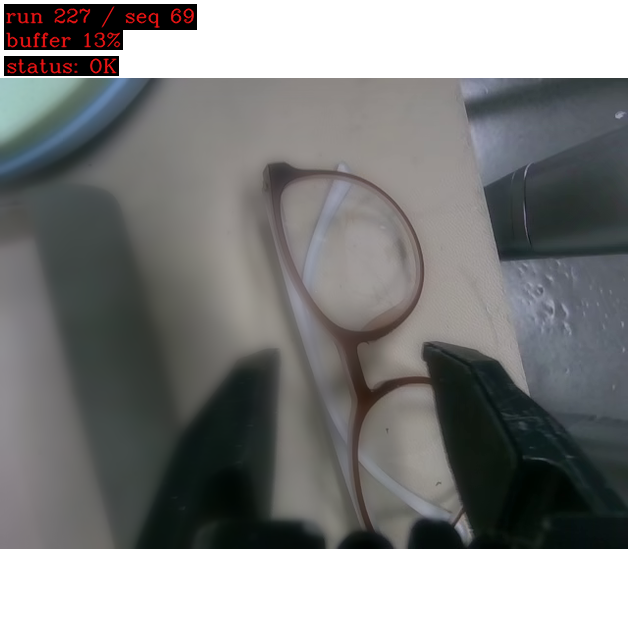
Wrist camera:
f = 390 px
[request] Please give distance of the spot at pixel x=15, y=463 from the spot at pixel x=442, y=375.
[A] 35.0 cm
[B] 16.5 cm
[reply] [B] 16.5 cm
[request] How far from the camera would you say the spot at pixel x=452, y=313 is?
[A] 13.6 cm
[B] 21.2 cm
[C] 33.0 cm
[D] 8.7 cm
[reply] [A] 13.6 cm
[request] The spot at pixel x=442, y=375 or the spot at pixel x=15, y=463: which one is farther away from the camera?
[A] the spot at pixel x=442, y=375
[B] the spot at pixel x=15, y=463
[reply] [B] the spot at pixel x=15, y=463
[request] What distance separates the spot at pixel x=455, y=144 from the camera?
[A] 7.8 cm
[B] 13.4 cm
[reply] [B] 13.4 cm
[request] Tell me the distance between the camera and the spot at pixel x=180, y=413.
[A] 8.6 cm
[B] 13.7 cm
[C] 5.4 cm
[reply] [B] 13.7 cm
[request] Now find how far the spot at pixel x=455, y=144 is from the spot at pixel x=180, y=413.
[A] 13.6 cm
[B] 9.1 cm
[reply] [A] 13.6 cm
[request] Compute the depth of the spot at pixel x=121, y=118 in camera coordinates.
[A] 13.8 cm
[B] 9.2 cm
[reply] [A] 13.8 cm
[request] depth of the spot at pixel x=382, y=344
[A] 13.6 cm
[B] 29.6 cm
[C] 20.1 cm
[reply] [A] 13.6 cm
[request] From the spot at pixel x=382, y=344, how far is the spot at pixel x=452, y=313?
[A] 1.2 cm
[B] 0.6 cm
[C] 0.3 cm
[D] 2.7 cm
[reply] [D] 2.7 cm
